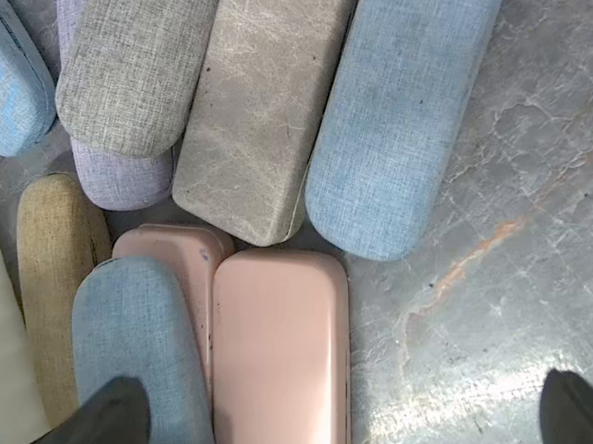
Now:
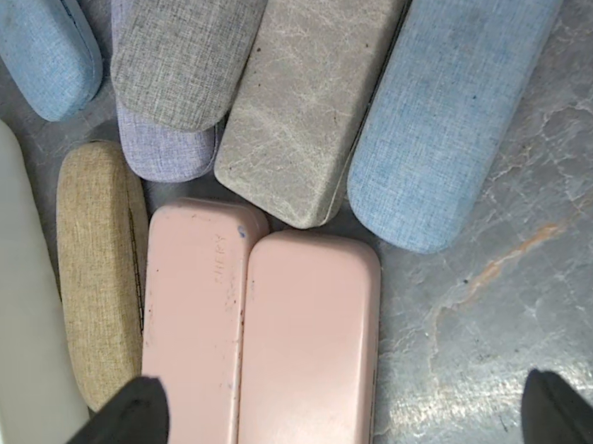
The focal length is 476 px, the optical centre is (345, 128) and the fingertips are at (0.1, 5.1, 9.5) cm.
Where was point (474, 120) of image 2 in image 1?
[423, 124]
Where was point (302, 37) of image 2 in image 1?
[250, 54]
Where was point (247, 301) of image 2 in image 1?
[214, 325]
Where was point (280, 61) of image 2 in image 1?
[230, 79]
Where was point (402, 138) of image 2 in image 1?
[354, 147]
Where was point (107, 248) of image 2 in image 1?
[69, 282]
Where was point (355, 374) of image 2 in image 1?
[327, 389]
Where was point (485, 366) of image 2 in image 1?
[456, 368]
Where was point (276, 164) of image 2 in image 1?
[233, 184]
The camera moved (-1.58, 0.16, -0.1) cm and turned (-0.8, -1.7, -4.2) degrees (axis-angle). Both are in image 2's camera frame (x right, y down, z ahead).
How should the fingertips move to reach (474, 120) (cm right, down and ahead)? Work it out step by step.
In image 1: (423, 124)
Lens distortion: small
With the camera's turn undone = (423, 124) rotated by (0.8, 1.7, 4.2) degrees = (438, 124)
Parallax in x = 438 - 474 = -36 px
Pixels from centre = 438 - 345 = 93 px
Depth = (focal length * move right - pixels from centre * move ahead) / parallax = (476 * (-1.58) - 93 * (-0.1)) / (-36) = (-752.08 - (-9.3)) / (-36) = -742.78 / (-36) = 20.6 cm
Right of the camera = (x - centre x) * depth / focal length = (474 - 345) * 20.6 / 476 = 5.6 cm
Down from the camera = (y - centre y) * depth / focal length = (120 - 128) * 20.6 / 476 = -0.3 cm
Offset = (right, down, depth) - fingertips = (5.6, -0.3, 20.6) - (0.1, 5.1, 9.5) = (5.5, -5.4, 11.1) cm
Is that point where the fingertips would close? no
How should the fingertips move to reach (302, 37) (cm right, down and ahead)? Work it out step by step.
In image 1: (250, 54)
Lens distortion: small
With the camera's turn undone = (250, 54) rotated by (0.8, 1.7, 4.2) degrees = (270, 41)
Parallax in x = 270 - 302 = -32 px
Pixels from centre = 270 - 345 = -75 px
Depth = (focal length * move right - pixels from centre * move ahead) / parallax = (476 * (-1.58) - (-75) * (-0.1)) / (-32) = (-752.08 - 7.5) / (-32) = -759.58 / (-32) = 23.7 cm
Right of the camera: about -2.2 cm
Down from the camera: about -4.2 cm
Offset = (right, down, depth) - fingertips = (-2.2, -4.2, 23.7) - (0.1, 5.1, 9.5) = (-2.3, -9.3, 14.2) cm
Is that point where the fingertips would close? no
